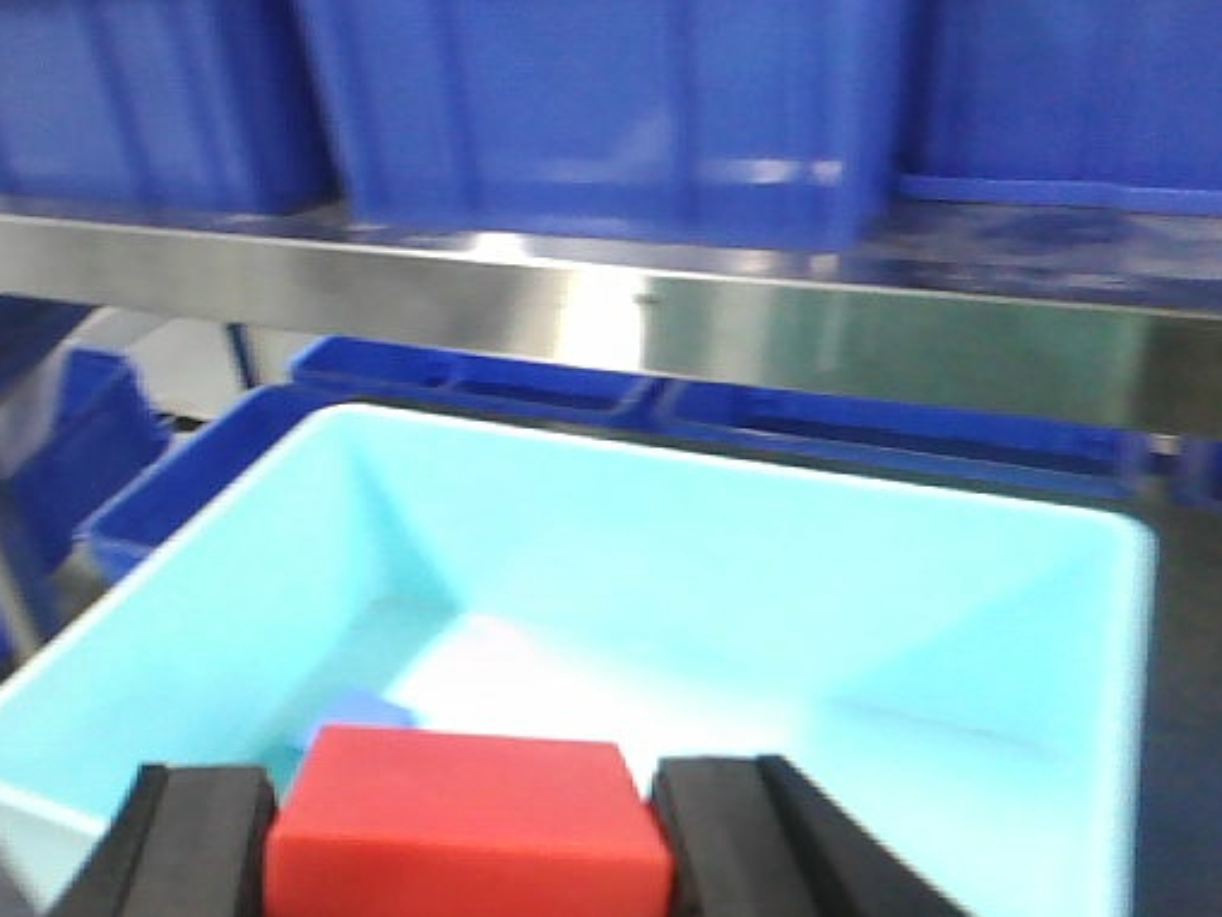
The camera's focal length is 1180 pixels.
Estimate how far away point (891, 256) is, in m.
0.604
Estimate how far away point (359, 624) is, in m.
0.541
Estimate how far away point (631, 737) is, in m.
0.472
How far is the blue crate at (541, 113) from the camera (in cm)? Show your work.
Actual span: about 32.6 cm
Edge pixels: (328, 113), (898, 113)
Span in the image = 898 - 328 = 570 px
Distance = focal length * actual span / span in the image = 1180 * 32.6 / 570 = 67.5 cm
